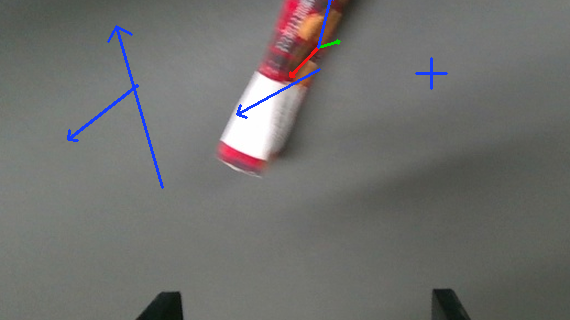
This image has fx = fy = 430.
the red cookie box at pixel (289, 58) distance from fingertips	25.7 cm
